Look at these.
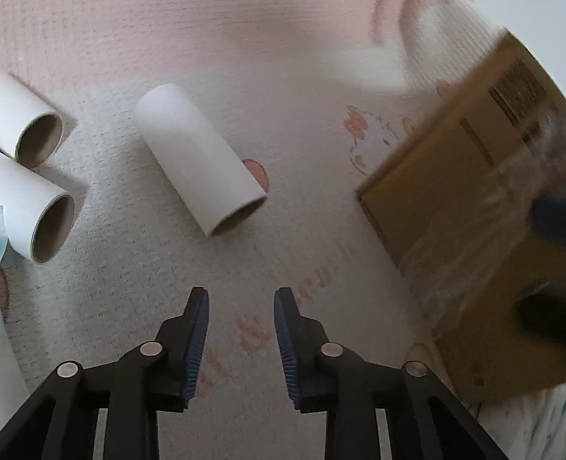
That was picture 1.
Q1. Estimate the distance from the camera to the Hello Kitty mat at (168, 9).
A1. 20.8 centimetres.

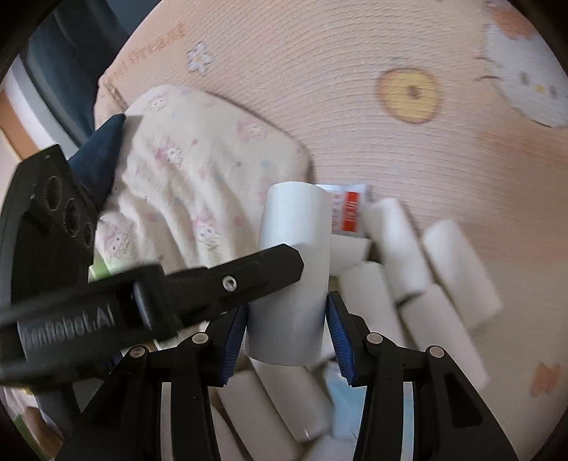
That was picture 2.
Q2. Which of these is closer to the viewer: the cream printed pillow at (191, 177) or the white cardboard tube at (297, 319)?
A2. The white cardboard tube.

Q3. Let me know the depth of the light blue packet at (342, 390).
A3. 11.7 centimetres.

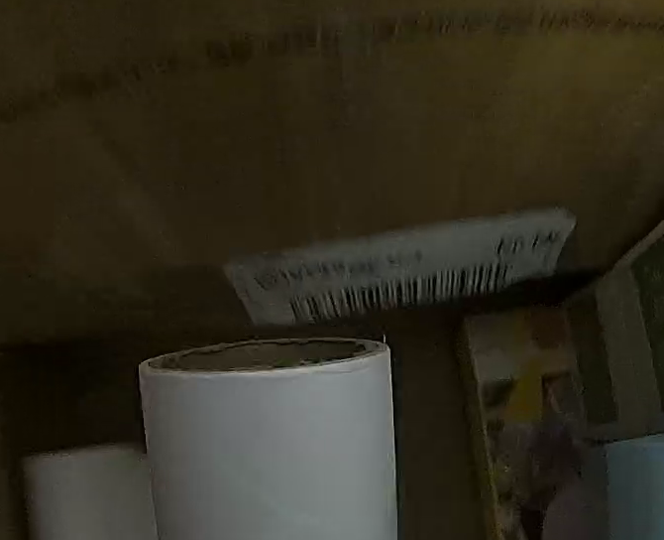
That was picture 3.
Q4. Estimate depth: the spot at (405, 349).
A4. 21.2 centimetres.

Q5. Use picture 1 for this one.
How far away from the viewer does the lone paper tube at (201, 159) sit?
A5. 15.0 centimetres.

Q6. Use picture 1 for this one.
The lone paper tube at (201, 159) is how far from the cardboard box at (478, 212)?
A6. 18.2 centimetres.

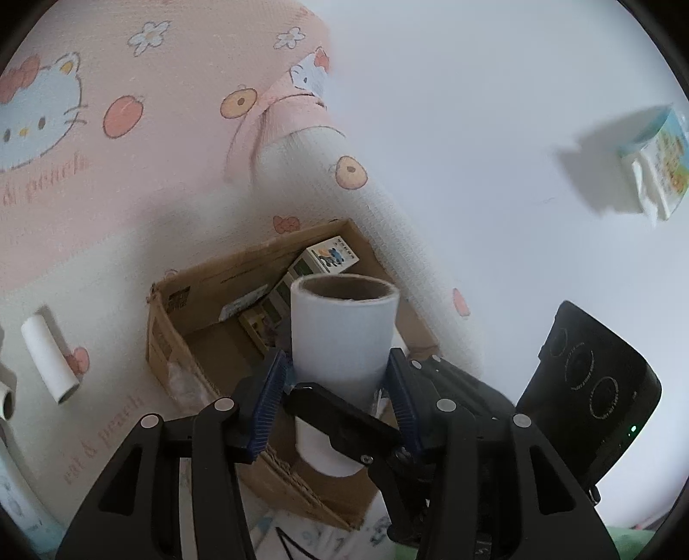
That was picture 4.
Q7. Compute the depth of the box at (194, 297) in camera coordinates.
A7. 20.8 centimetres.

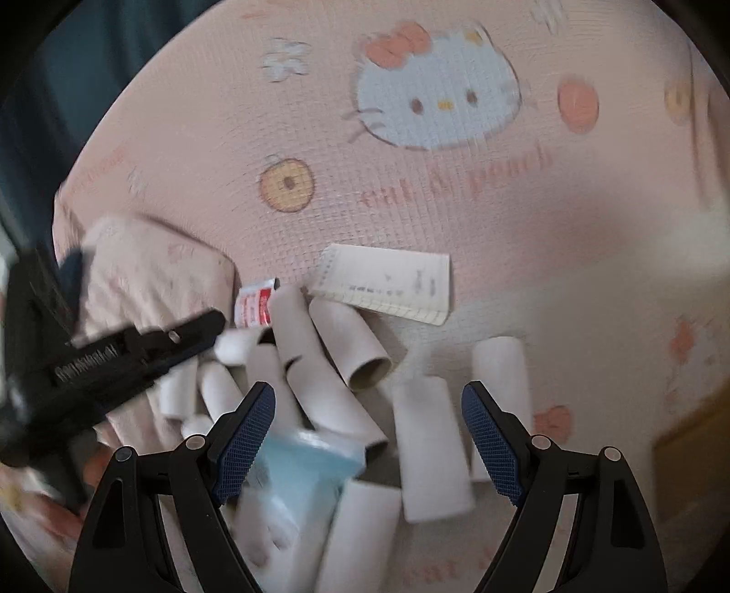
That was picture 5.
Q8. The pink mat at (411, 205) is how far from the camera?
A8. 29.5 centimetres.

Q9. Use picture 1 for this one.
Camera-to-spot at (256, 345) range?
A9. 15.8 centimetres.

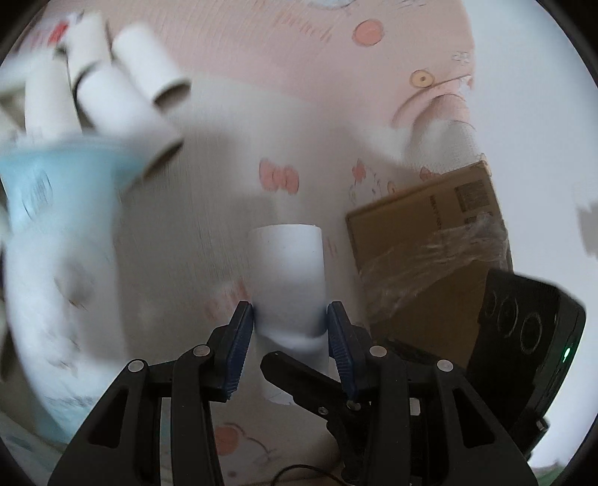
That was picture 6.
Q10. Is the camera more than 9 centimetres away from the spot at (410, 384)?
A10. No.

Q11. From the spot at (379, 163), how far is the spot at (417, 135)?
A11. 18.2 centimetres.

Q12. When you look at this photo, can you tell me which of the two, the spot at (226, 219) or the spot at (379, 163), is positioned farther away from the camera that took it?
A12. The spot at (379, 163).

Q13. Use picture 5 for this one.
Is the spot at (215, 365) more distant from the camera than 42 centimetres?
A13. No.

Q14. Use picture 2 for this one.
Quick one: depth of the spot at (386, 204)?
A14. 20.0 centimetres.

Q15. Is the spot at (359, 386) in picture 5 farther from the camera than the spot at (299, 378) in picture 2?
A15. Yes.

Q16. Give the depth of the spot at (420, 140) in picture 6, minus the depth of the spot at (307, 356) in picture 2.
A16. 34.0 centimetres.

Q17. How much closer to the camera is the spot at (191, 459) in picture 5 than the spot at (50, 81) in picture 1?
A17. 8.9 centimetres.

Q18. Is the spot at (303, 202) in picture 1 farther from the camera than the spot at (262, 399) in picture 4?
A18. Yes.

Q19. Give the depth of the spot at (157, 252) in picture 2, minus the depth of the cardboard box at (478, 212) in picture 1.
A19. 5.1 centimetres.

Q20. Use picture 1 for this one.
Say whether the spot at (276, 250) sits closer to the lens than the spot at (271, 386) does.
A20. No.

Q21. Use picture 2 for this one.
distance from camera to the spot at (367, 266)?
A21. 17.8 centimetres.

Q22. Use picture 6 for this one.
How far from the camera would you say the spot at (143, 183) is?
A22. 11.8 centimetres.

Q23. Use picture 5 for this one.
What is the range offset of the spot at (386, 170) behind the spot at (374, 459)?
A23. 8.7 centimetres.

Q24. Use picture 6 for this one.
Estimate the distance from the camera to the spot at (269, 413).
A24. 14.5 centimetres.

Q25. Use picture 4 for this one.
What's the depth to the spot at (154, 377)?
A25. 26.6 centimetres.

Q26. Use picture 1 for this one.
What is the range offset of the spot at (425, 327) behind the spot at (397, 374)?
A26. 14.4 centimetres.

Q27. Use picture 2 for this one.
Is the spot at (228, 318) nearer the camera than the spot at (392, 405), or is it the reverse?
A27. The spot at (392, 405).

